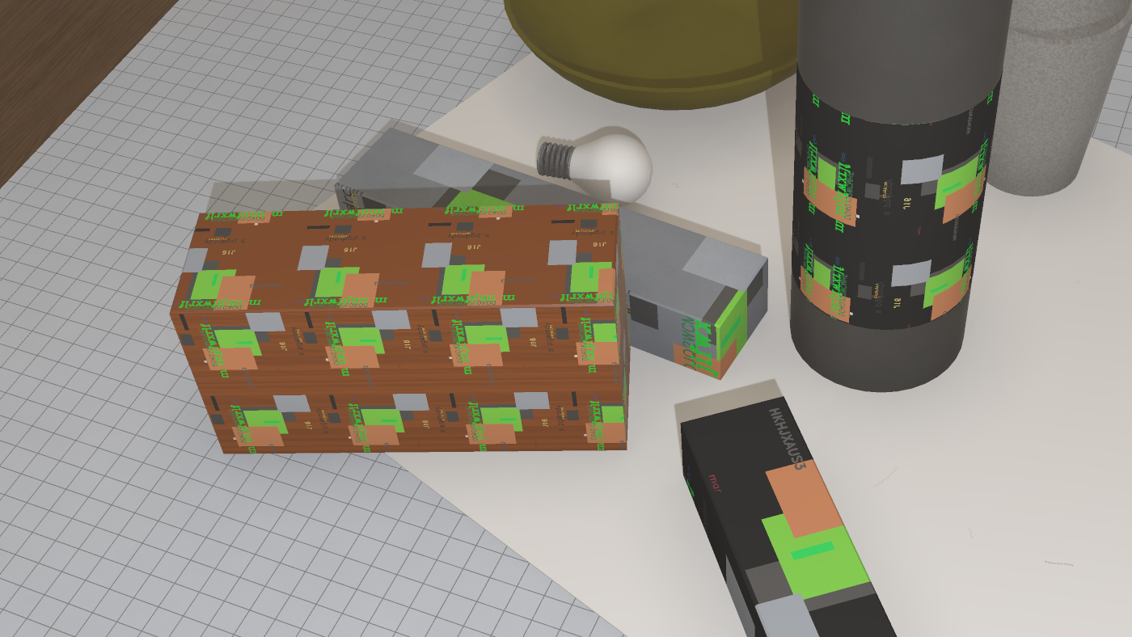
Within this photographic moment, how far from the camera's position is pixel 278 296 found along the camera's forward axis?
632 millimetres

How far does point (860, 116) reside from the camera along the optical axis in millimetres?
584

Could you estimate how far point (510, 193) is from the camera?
2.436ft

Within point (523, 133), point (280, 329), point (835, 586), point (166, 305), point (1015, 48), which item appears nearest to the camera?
point (835, 586)

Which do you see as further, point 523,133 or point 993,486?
point 523,133

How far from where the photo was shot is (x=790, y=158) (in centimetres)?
79.5

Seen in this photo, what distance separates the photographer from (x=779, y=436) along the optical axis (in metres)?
0.63

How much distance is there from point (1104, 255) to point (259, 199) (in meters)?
0.41

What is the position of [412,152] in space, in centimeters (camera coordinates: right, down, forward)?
(-7.3, -7.9, 76.8)

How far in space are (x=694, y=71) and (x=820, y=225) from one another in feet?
0.74

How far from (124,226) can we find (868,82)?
1.322 feet

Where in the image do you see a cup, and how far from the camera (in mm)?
(1053, 90), 706 mm

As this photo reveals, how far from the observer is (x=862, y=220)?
620 millimetres

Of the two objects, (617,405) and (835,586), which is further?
(617,405)

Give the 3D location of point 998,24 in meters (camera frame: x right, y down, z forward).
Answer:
(0.152, -0.103, 0.565)

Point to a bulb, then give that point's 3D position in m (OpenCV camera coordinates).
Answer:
(601, 167), at (0.017, -0.071, 0.759)

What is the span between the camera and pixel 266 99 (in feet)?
2.83

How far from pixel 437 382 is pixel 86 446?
0.559 feet

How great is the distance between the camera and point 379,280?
0.63m
